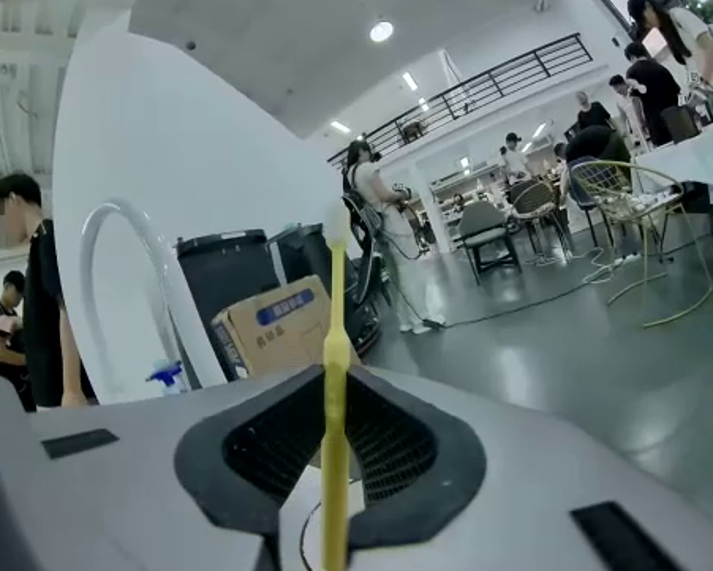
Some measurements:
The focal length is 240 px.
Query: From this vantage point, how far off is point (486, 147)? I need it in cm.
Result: Approximately 465.4 cm.
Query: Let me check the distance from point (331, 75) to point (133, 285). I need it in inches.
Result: It comes to 251.2 in.
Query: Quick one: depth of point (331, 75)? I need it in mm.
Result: About 4439 mm.
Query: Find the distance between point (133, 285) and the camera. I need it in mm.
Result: That's 556 mm.
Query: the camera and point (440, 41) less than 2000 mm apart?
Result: Nope.
